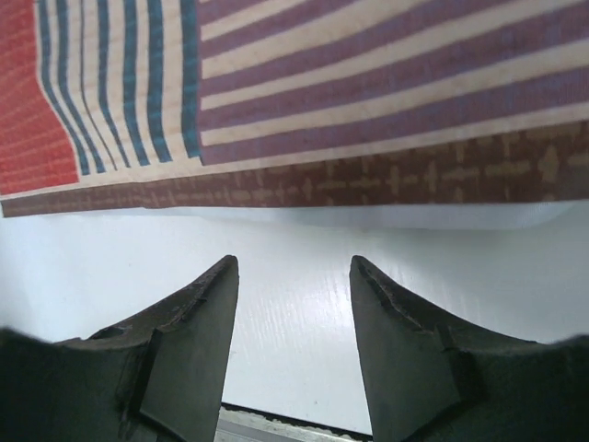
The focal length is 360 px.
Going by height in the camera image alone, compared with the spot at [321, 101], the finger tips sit lower.
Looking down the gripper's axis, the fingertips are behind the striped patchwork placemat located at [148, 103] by 11.5 cm.
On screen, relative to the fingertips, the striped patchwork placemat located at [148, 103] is higher.
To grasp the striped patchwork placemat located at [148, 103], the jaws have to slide left.
